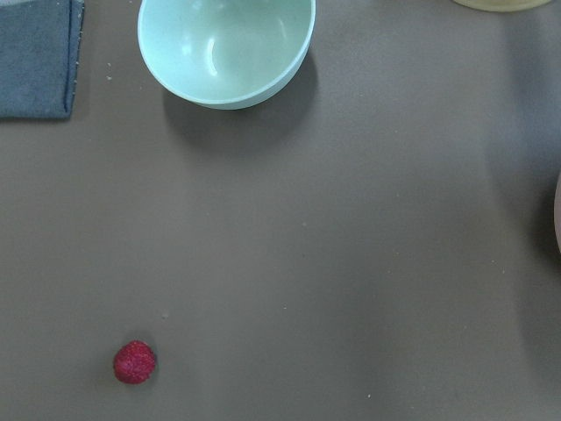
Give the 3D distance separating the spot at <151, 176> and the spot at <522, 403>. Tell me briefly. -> Roughly 334 mm in a straight line.
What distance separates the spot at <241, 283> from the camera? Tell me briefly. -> Approximately 327 mm.
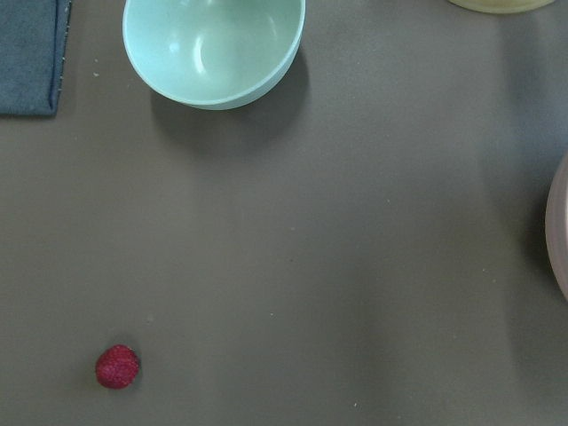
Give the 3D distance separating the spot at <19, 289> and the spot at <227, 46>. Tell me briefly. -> Roughly 274 mm in a straight line.
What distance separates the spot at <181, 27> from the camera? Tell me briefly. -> Approximately 333 mm.
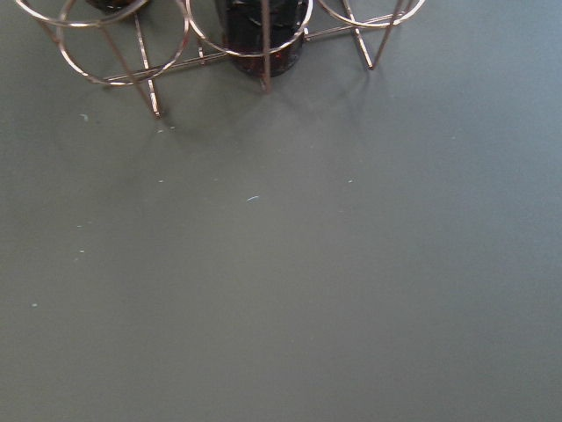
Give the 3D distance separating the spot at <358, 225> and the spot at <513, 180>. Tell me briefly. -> Roughly 130 mm in a straight line.
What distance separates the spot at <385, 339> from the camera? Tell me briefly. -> Approximately 301 mm.
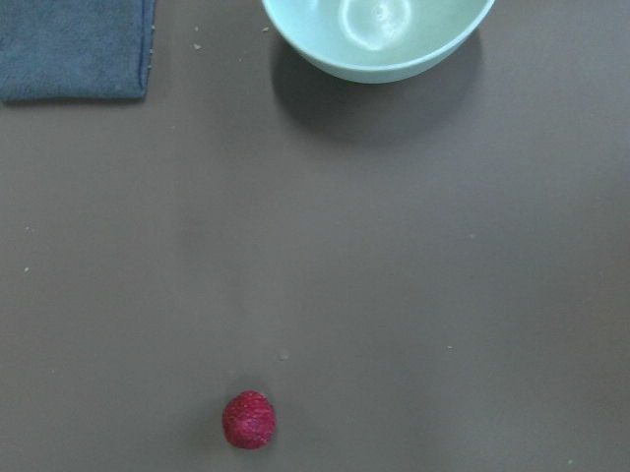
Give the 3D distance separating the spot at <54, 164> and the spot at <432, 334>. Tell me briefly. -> Roughly 282 mm in a straight line.
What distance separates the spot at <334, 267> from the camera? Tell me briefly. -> Approximately 285 mm.
